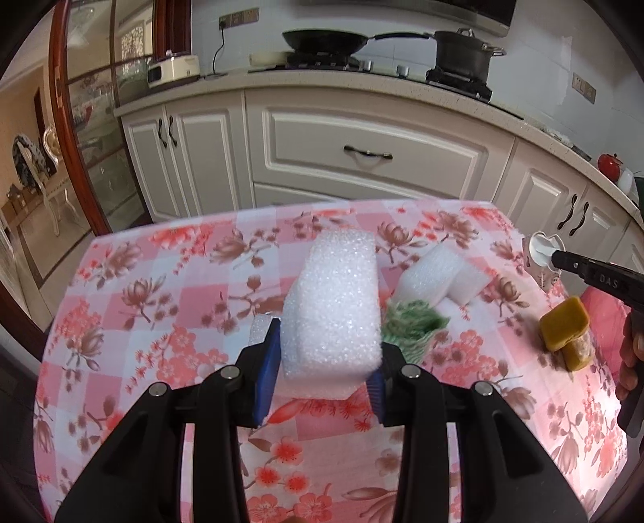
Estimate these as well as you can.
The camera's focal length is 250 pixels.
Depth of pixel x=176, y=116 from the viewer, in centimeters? about 66.9 centimeters
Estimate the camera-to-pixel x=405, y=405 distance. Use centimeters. about 6.6 centimeters
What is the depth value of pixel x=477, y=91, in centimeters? about 50.5 centimeters
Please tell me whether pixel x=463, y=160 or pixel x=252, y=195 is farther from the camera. pixel x=252, y=195
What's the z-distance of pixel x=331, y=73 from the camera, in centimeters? about 45.3 centimeters
